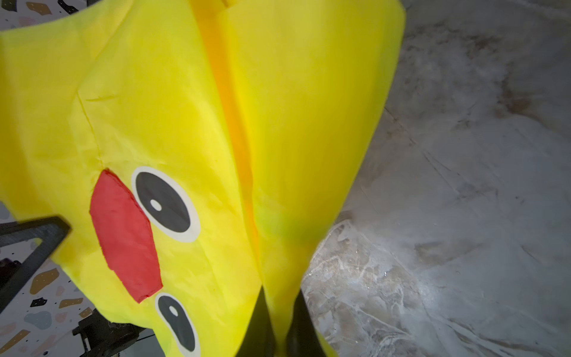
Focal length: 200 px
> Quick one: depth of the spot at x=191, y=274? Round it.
The spot at x=191, y=274 sits about 14 centimeters away.
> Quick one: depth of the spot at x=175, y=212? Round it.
The spot at x=175, y=212 sits about 12 centimeters away.
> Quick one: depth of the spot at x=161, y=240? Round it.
The spot at x=161, y=240 sits about 14 centimeters away.
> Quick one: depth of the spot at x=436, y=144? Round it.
The spot at x=436, y=144 sits about 20 centimeters away.
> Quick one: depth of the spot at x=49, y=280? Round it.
The spot at x=49, y=280 sits about 56 centimeters away.
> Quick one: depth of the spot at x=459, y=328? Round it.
The spot at x=459, y=328 sits about 20 centimeters away.
